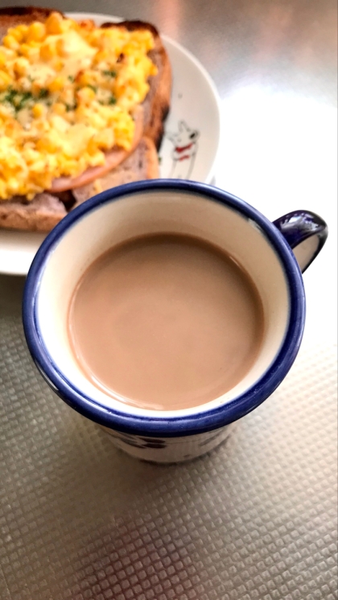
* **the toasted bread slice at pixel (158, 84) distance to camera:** 368 mm
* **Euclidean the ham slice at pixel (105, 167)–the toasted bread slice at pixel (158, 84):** 56 mm
